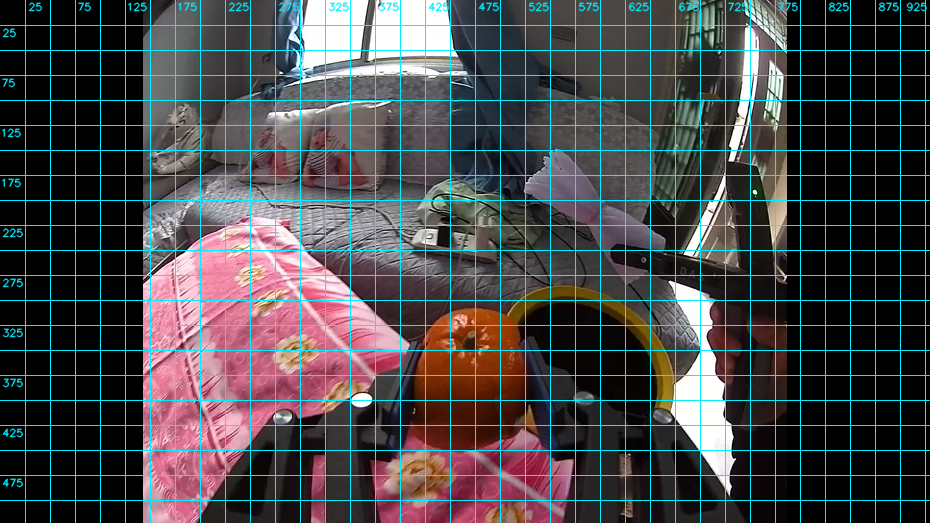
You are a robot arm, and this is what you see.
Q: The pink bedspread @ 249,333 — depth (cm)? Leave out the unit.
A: 23.0
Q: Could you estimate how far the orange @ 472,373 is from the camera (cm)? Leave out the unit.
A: 8.6
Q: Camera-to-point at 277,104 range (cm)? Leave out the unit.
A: 111.2
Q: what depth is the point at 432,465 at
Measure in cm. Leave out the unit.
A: 16.5
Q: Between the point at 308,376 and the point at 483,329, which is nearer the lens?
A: point at 483,329
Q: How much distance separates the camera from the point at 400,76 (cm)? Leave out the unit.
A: 99.0
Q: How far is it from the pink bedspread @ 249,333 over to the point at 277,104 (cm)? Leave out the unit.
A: 158.4
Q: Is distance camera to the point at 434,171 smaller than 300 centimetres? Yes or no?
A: yes
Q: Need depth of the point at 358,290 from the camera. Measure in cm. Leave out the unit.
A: 59.6
